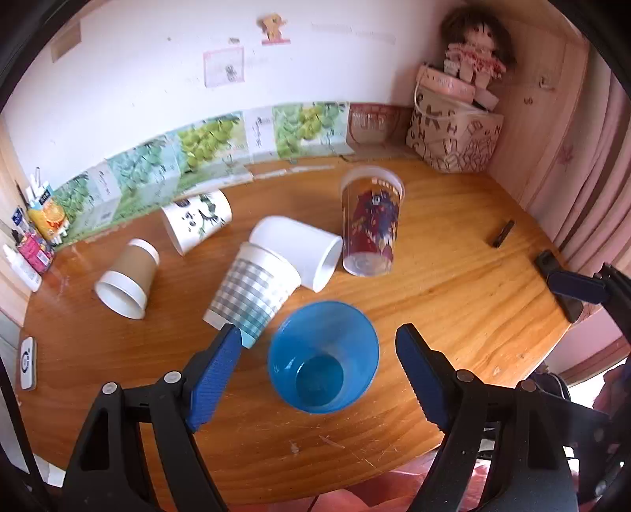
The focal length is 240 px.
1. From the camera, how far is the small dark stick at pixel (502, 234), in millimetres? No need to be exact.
324 mm
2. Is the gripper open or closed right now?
It's open.
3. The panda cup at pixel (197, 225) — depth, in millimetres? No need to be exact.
273 mm
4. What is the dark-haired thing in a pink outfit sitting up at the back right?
It's a doll.
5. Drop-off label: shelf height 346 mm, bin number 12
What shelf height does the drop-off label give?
The label gives a shelf height of 346 mm.
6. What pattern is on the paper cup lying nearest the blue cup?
It has a grey and white checked pattern.
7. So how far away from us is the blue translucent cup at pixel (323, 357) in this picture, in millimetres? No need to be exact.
225 mm
